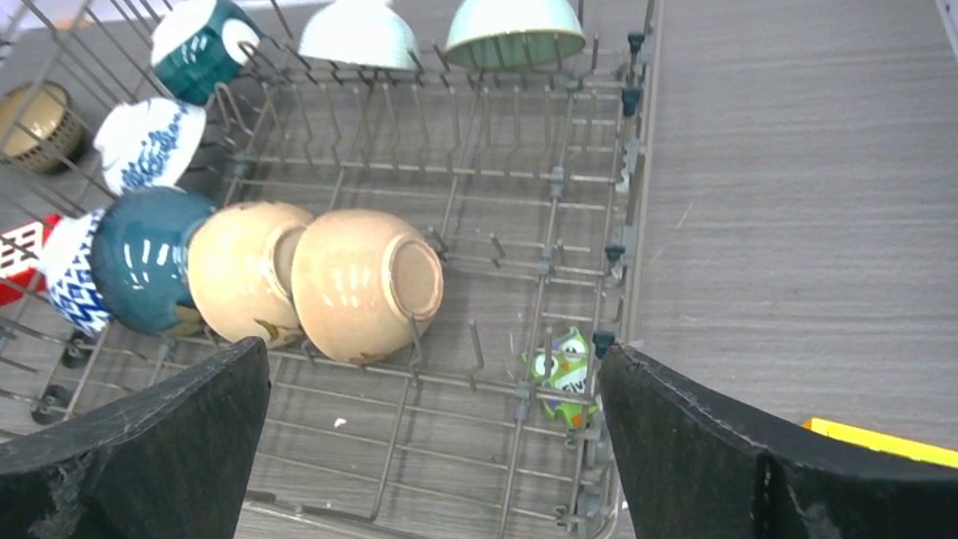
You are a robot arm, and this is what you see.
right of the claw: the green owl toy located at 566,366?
Yes
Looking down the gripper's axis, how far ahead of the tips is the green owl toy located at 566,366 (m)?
0.144m or so.
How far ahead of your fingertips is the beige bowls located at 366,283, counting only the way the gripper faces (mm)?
Still 154mm.
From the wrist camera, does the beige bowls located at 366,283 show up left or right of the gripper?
Left, judging by the image.
